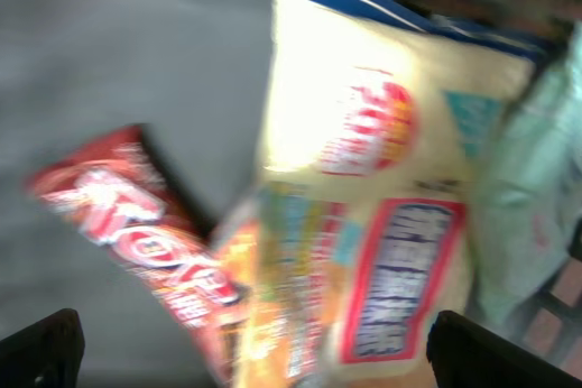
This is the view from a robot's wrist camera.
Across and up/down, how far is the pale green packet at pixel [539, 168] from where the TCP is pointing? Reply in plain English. That's 11.3 cm to the right and 2.2 cm up.
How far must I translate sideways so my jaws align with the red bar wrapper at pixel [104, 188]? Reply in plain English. 6.4 cm to the left, approximately.
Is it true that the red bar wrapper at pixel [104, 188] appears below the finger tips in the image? No.
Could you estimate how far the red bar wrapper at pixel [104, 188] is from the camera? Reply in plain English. It's roughly 15.9 cm from the lens.
